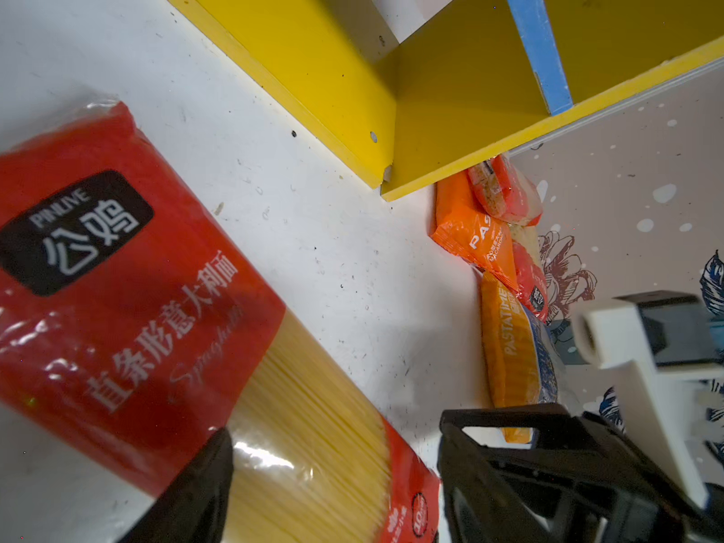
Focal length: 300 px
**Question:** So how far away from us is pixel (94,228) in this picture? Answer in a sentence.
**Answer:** Relative to the camera, pixel (94,228) sits at a depth of 9.0 cm.

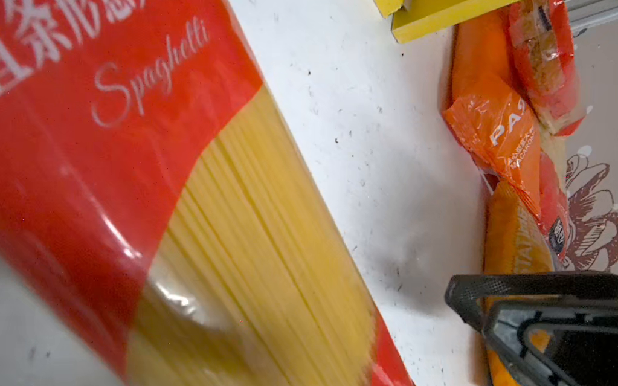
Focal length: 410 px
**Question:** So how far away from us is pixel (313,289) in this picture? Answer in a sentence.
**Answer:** Relative to the camera, pixel (313,289) sits at a depth of 12.3 cm.

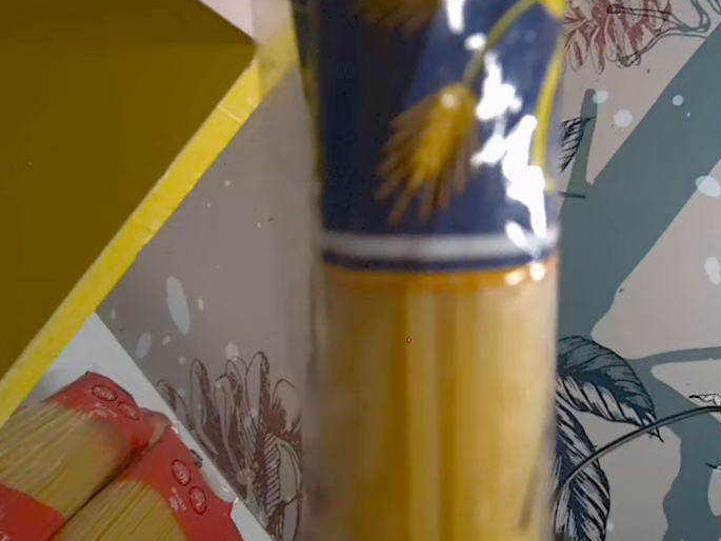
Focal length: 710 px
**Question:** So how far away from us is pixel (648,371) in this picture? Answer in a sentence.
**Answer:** Relative to the camera, pixel (648,371) sits at a depth of 70.2 cm.

